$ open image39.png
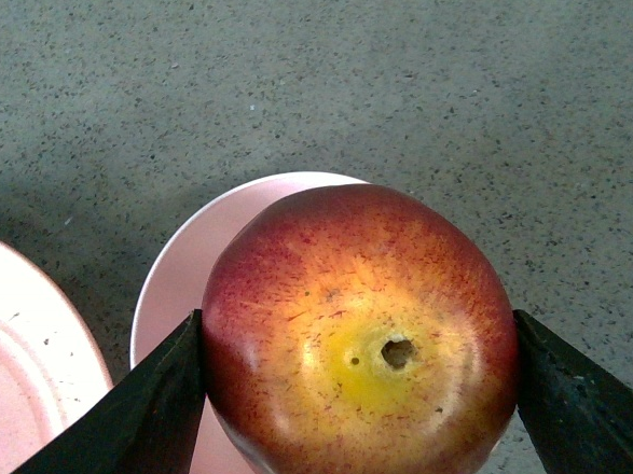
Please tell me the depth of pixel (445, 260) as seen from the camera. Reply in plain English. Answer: By my estimate, pixel (445, 260) is 86 mm from the camera.
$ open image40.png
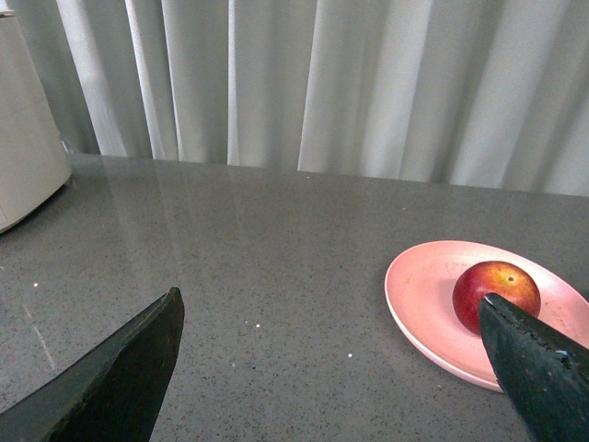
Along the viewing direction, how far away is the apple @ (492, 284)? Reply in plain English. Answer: Relative to the camera, the apple @ (492, 284) sits at a depth of 366 mm.
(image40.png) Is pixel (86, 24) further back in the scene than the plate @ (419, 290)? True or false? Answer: True
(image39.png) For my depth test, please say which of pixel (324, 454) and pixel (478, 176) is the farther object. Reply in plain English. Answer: Of pixel (324, 454) and pixel (478, 176), the one sitting further away is pixel (478, 176).
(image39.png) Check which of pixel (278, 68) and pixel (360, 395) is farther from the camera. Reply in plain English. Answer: Of the two, pixel (278, 68) and pixel (360, 395), the farther is pixel (278, 68).
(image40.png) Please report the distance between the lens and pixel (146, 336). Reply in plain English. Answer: Pixel (146, 336) has a depth from the camera of 80 mm.
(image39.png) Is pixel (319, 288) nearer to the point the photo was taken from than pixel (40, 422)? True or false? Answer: True
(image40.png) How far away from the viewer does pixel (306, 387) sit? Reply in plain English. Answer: The range from the camera to pixel (306, 387) is 343 mm.
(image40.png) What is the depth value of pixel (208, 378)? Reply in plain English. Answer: Along the camera's viewing axis, pixel (208, 378) is 350 mm out.
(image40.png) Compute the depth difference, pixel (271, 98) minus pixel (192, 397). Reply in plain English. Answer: The additional distance from the camera to pixel (271, 98), beyond pixel (192, 397), is 366 mm.
